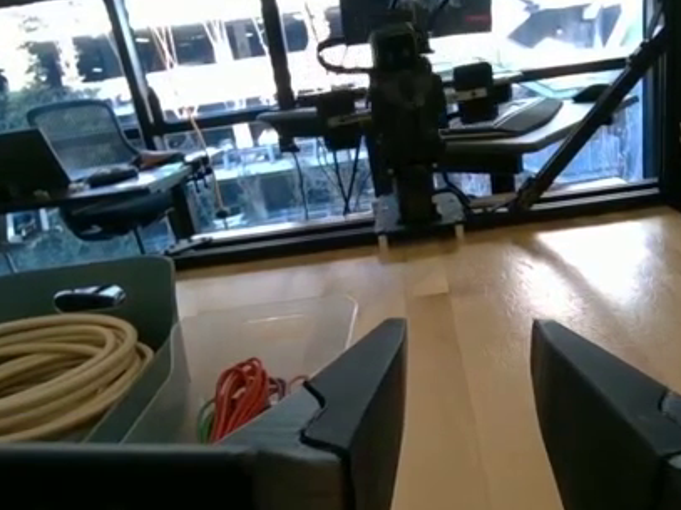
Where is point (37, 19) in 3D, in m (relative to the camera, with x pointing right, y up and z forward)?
(-1.746, 1.379, 3.393)

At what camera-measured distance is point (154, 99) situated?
11.510 ft

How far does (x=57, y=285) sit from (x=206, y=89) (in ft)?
10.534

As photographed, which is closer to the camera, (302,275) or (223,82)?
(302,275)

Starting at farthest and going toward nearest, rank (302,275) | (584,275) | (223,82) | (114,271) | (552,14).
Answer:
(223,82) → (552,14) → (302,275) → (584,275) → (114,271)

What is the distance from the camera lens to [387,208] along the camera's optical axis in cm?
82.8

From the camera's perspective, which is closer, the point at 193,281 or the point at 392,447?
the point at 392,447

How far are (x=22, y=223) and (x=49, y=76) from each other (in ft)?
3.082

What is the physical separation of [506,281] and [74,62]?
357.8 cm

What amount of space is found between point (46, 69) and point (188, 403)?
3.643 meters

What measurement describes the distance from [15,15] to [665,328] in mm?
3935

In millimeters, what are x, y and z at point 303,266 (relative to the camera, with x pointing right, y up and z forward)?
(-46, -16, 739)

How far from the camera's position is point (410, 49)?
570mm

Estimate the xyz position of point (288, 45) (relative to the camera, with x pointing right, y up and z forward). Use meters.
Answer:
(-0.125, 0.524, 1.379)

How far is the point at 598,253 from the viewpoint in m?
0.596

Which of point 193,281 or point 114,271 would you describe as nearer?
point 114,271

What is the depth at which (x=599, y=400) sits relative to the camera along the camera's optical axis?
0.069m

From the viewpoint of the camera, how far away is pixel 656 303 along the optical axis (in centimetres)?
46.5

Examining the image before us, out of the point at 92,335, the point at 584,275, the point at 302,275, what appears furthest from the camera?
the point at 302,275

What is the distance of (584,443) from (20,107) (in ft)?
13.337

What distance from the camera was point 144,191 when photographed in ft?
6.697

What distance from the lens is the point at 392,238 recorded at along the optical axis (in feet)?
2.477

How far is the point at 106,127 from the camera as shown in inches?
126.74
